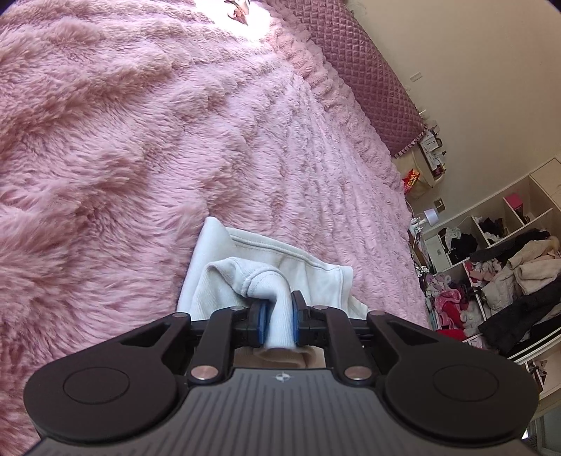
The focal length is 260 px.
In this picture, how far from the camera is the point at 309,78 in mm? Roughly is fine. The camera is 1099mm from the point at 309,78.
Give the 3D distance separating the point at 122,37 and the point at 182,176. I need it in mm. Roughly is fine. About 196mm apart.
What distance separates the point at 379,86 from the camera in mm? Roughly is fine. That's 1479mm.
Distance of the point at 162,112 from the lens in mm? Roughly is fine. It's 199mm away.
